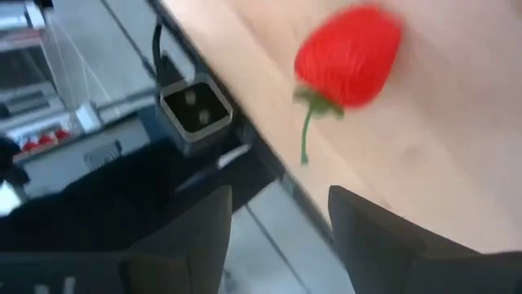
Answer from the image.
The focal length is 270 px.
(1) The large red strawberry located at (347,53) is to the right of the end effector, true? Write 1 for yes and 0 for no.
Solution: 1
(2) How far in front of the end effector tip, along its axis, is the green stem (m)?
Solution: 0.025
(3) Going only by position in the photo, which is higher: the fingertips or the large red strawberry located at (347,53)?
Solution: the large red strawberry located at (347,53)
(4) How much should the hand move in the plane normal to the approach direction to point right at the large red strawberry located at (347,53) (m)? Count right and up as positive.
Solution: [+0.025, +0.054]
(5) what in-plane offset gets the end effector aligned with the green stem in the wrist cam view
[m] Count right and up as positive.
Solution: [+0.013, +0.031]
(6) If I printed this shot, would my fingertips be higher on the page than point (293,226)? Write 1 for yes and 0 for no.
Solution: 1
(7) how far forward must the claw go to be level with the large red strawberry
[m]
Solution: 0.016
